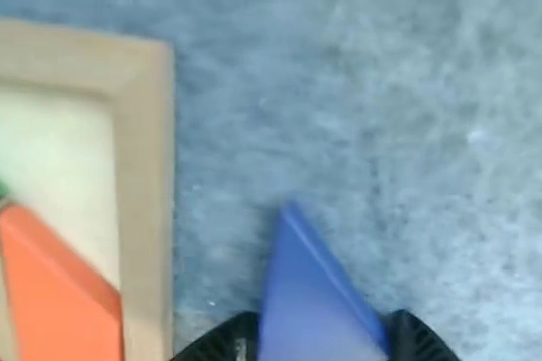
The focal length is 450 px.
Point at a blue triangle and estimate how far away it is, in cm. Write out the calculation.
Pixel: (301, 292)
Opposite edges: (261, 310), (384, 327)
Size in pixels = √((384 - 261)² + (327 - 310)²) = 124 px
Real size ≈ 3.0 cm
Distance from the camera = focal length · real size / size in pixels = 450 · 3.0 / 124 = 10.9 cm
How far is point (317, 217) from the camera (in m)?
0.104
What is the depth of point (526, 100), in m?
0.089
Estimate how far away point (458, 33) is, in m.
0.084
